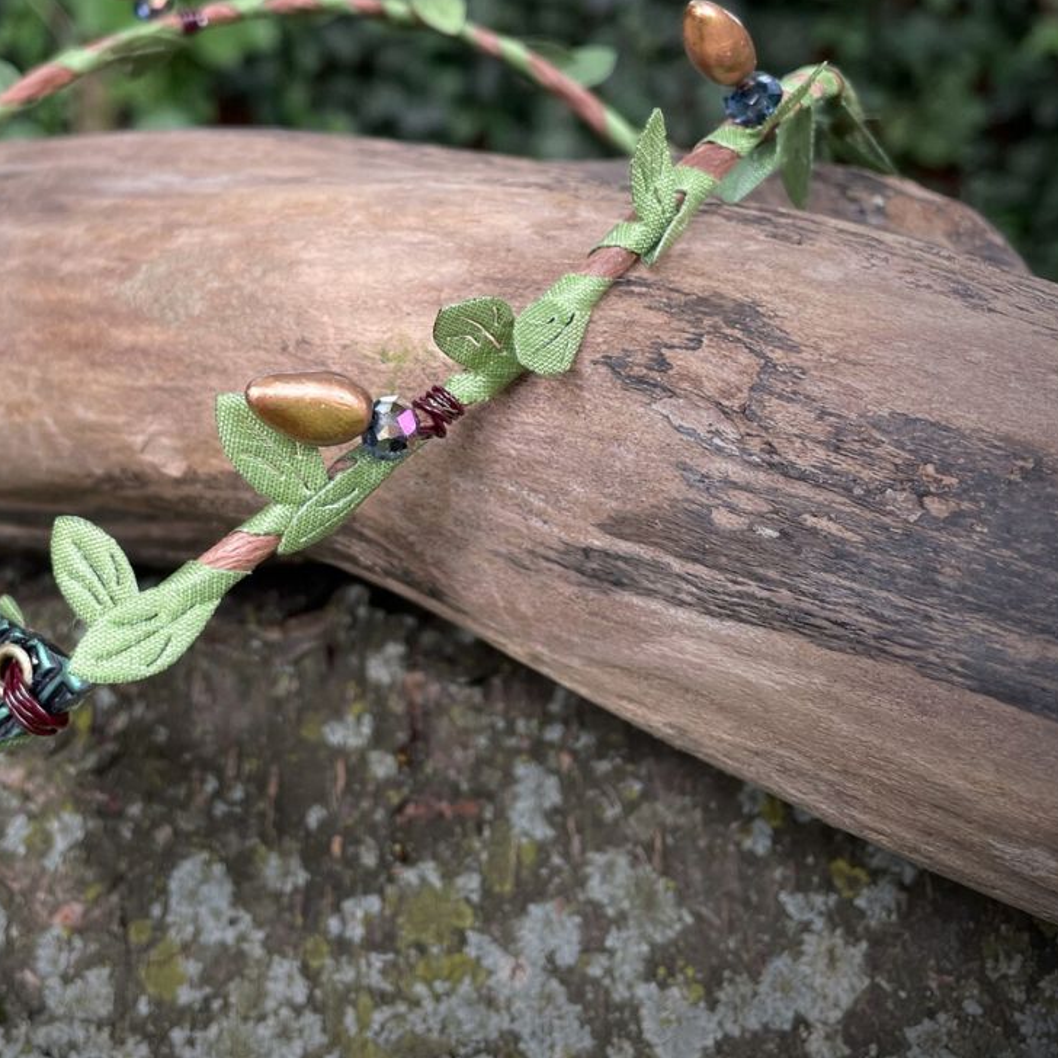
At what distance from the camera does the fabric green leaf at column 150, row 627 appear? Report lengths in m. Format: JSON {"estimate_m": 0.275}
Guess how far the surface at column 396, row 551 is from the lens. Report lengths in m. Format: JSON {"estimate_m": 0.321}
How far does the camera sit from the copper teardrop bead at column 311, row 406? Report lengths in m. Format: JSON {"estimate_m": 0.269}
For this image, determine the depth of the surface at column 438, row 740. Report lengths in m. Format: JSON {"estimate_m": 0.340}
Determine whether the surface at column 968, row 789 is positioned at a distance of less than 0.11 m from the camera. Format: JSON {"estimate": false}
